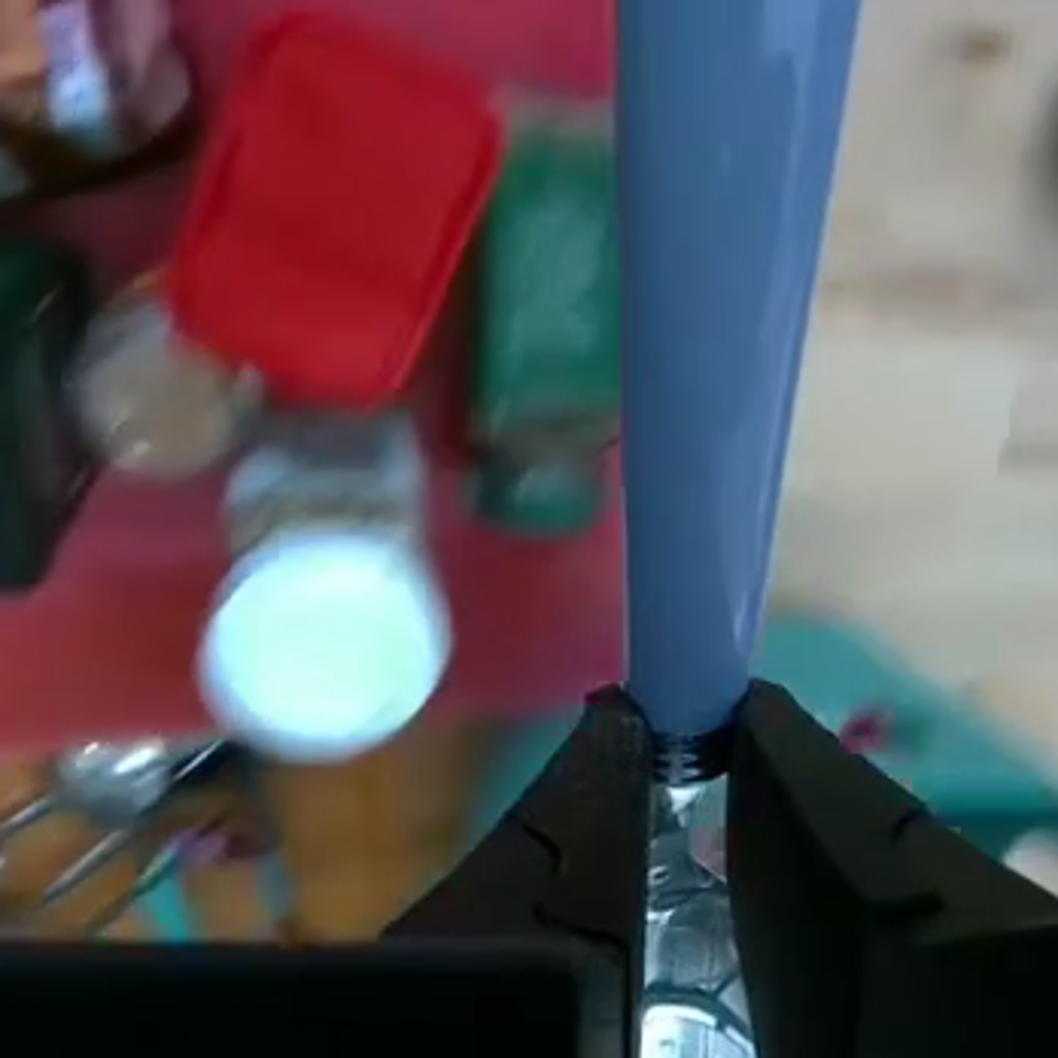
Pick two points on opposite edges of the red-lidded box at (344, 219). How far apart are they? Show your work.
Actual size ≈ 4.8 cm
Edges: (202, 162), (458, 265)
Size in pixels = sqrt((458 - 202)^2 + (265 - 162)^2) = 276 px
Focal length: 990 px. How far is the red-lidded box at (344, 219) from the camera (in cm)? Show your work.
Distance from the camera = focal length * actual size / size in pixels = 990 * 4.8 / 276 = 17.2 cm
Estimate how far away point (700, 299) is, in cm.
7.8
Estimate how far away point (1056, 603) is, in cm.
37.8
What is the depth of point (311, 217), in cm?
17.9
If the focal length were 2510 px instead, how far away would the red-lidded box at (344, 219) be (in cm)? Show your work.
Distance from the camera = focal length * actual size / size in pixels = 2510 * 4.8 / 276 = 43.7 cm
